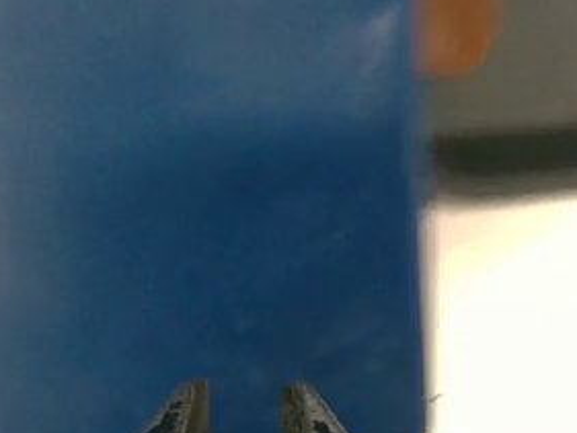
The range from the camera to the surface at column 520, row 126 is 0.243 metres.
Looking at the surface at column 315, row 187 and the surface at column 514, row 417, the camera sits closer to the surface at column 315, row 187.
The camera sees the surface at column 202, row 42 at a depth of 0.151 metres.
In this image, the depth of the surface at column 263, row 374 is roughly 0.166 metres.
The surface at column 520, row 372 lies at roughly 0.265 metres from the camera.
